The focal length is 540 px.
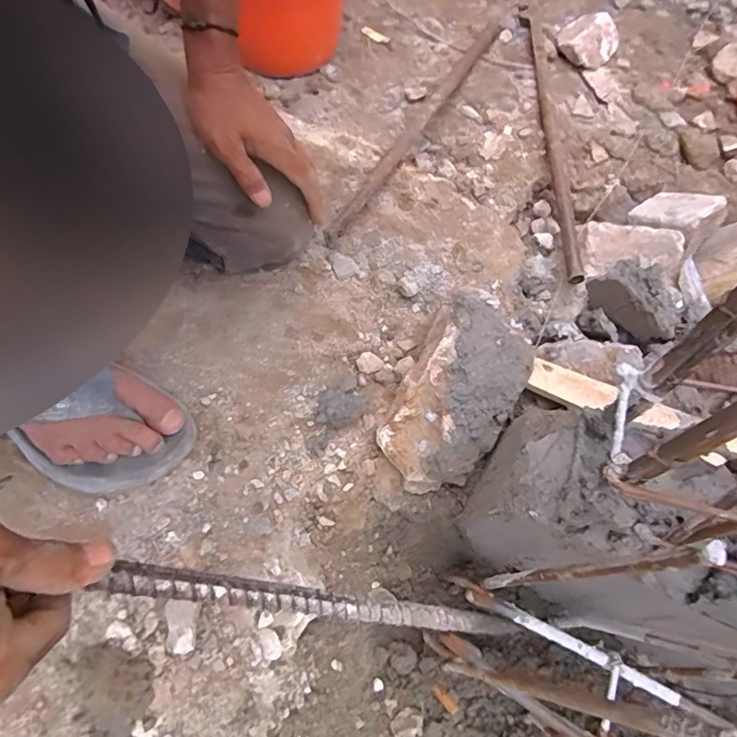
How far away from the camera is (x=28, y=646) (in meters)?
0.252

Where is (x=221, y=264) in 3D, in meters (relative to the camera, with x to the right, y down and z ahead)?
(-0.159, -0.113, 0.582)

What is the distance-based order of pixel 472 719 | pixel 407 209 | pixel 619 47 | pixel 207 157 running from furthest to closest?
pixel 619 47 → pixel 407 209 → pixel 472 719 → pixel 207 157

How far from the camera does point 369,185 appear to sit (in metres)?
0.700

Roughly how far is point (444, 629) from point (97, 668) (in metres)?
0.304

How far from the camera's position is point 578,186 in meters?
0.842

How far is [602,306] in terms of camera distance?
2.245 ft

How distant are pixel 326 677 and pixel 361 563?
112 mm

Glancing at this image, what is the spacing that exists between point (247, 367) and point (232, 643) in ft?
0.895

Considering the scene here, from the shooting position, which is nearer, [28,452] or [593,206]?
[28,452]

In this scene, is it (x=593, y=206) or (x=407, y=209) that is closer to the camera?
(x=407, y=209)

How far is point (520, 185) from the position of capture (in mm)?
833

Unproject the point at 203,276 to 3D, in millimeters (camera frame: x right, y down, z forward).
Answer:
(-197, -111, 646)

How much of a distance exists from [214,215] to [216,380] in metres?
0.177

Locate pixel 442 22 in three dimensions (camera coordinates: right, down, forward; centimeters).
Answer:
(13.2, -61.8, 93.5)

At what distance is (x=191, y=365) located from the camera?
598 mm

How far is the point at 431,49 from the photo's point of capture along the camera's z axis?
2.994 feet

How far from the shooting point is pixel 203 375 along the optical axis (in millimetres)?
595

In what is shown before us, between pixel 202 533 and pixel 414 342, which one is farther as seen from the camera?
pixel 414 342

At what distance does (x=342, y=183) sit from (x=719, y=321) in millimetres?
559

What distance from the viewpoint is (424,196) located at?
729mm

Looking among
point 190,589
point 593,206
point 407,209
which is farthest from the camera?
point 593,206

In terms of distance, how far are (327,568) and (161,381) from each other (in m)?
0.265
